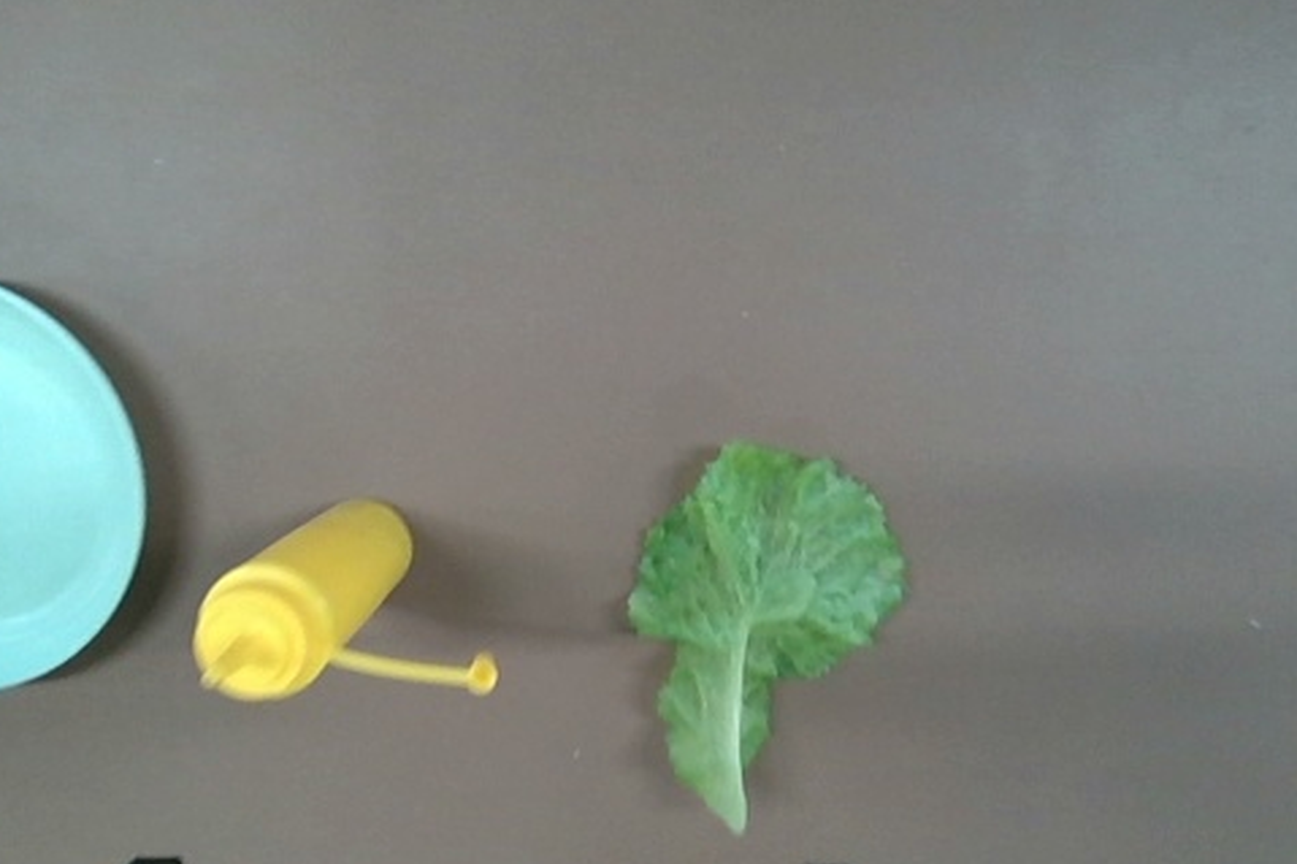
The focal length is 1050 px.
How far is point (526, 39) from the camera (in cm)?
45.1
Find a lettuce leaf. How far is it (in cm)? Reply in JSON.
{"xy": [762, 586], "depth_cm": 47.0}
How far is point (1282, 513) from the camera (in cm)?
47.2
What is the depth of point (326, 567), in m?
0.389
